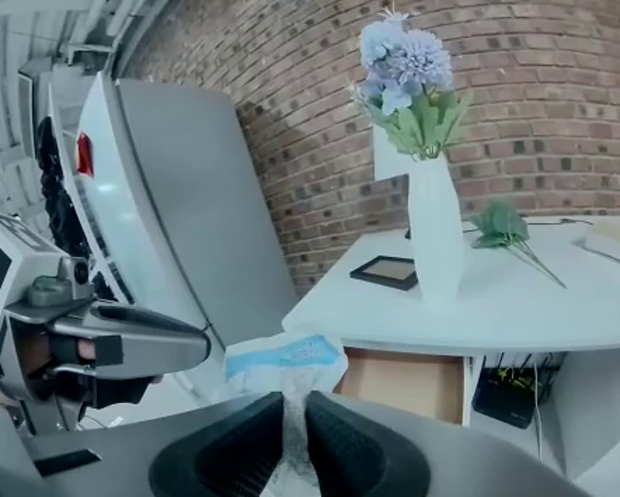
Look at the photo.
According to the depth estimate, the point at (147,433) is 42 millimetres from the camera.
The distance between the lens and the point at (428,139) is 231 millimetres.
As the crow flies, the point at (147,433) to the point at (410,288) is 414 millimetres.
